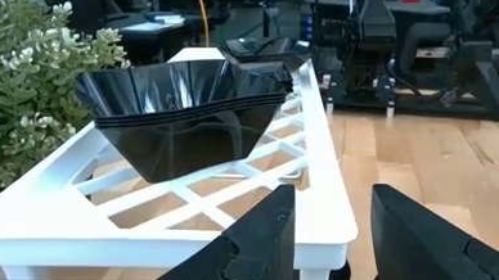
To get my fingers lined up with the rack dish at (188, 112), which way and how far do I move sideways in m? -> Estimate: 0.056 meters to the left.
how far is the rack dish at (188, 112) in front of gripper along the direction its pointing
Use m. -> Something like 0.069 meters.
